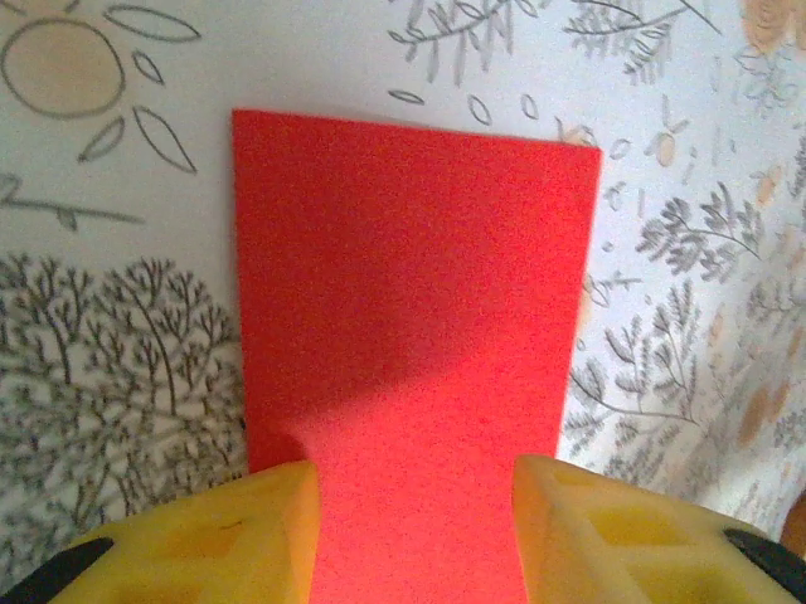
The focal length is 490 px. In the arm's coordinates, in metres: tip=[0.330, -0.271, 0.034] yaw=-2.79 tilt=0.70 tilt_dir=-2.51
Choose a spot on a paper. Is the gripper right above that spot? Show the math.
Paper: at (416, 290)
Going straight down, the gripper lands at: (373, 449)
Error right in the image ≈ 0.011 m
Error up in the image ≈ 0.033 m
Image right, in the arm's axes = (cos(yaw), sin(yaw)) = (cos(-2.79), sin(-2.79)) = (-0.939, -0.344)
Image up, in the arm's axes = (-sin(yaw), cos(yaw)) = (0.344, -0.939)
Move = error right × image right + error up × image up = 0.011 × (-0.939, -0.344) + 0.033 × (0.344, -0.939) = (0.001, -0.035) m
Target = tip + move = (0.330, -0.271) + (0.001, -0.035) = (0.331, -0.306) m
Distance to move = √(0.001² + (-0.035)²) = 0.035 m
Lined up (within 0.02 m)? 0.035 ≥ 0.02, so no
